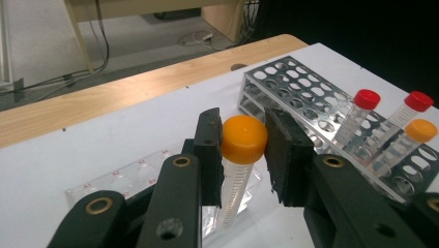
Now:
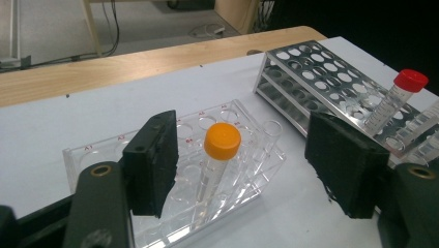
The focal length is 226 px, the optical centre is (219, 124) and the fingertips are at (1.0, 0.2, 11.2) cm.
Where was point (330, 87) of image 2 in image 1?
[304, 103]
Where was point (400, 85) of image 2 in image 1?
[358, 104]
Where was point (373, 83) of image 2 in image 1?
[344, 94]
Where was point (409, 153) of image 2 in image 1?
[374, 161]
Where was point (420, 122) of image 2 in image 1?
[386, 129]
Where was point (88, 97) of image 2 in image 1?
[83, 129]
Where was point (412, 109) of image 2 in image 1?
[379, 116]
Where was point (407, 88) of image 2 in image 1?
[364, 106]
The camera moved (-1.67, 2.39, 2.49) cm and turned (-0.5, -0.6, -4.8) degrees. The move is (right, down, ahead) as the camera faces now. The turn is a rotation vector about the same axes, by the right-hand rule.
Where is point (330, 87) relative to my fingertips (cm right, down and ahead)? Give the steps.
In image 1: (304, 103)
Lens distortion: small
Corrected for the turn = (304, 103) rotated by (0.5, 0.6, 4.8) degrees = (308, 108)
Disparity in x = 308 - 330 = -22 px
Pixels from centre = 308 - 219 = 89 px
Depth = (focal length × move right - pixels from centre × move ahead) / disparity = (226 × (-1.67) - 89 × 2.49) / (-22) = (-377.42 - 221.61) / (-22) = -599.03 / (-22) = 27.2 cm
Right of the camera = (x - centre x) × depth / focal length = (330 - 219) × 27.2 / 226 = 13.4 cm
Down from the camera = (y - centre y) × depth / focal length = (87 - 124) × 27.2 / 226 = -4.5 cm
Offset = (right, down, depth) - fingertips = (13.4, -4.5, 27.2) - (1.0, 0.2, 11.2) = (12.4, -4.7, 16.0) cm
Would the fingertips close on that exact spot? no
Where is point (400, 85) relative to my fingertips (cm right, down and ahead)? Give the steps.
In image 1: (358, 104)
Lens distortion: small
Corrected for the turn = (358, 104) rotated by (0.5, 0.6, 4.8) degrees = (363, 114)
Disparity in x = 363 - 400 = -37 px
Pixels from centre = 363 - 219 = 144 px
Depth = (focal length × move right - pixels from centre × move ahead) / disparity = (226 × (-1.67) - 144 × 2.49) / (-37) = (-377.42 - 358.56) / (-37) = -735.98 / (-37) = 19.9 cm
Right of the camera ≈ 16.1 cm
Down from the camera ≈ -3.5 cm
Offset = (right, down, depth) - fingertips = (16.1, -3.5, 19.9) - (1.0, 0.2, 11.2) = (15.1, -3.7, 8.7) cm
Would the fingertips close on that exact spot? no
